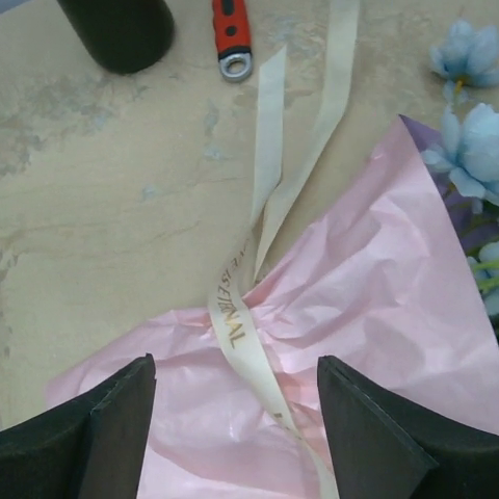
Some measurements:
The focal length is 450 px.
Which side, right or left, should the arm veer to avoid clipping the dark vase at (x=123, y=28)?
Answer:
right
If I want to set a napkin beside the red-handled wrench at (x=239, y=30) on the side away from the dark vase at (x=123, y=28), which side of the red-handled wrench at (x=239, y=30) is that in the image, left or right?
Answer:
right
